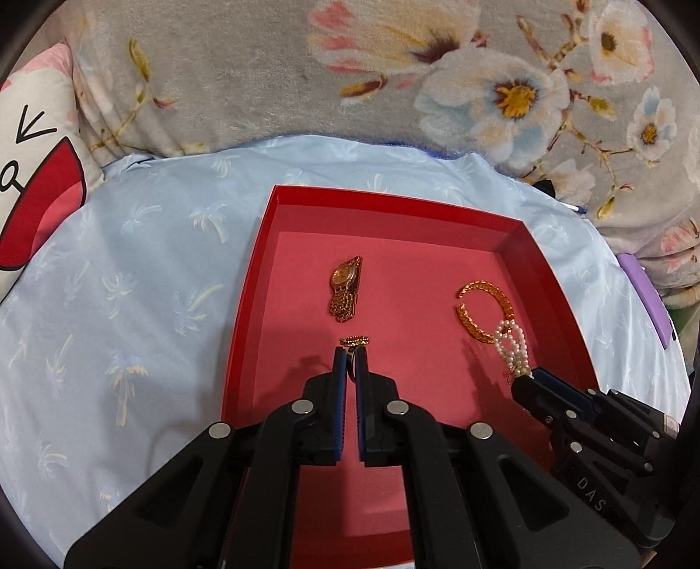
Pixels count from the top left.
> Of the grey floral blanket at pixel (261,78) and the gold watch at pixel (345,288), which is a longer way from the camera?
The grey floral blanket.
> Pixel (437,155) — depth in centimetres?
Roughly 33.3 cm.
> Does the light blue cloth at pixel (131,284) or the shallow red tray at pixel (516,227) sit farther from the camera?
Probably the shallow red tray.
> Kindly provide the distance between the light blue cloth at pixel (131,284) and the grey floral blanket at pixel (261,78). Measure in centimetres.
Straight line: 25.9 cm.
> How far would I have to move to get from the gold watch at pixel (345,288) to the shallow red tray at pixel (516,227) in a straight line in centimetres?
Roughly 18.8 cm.
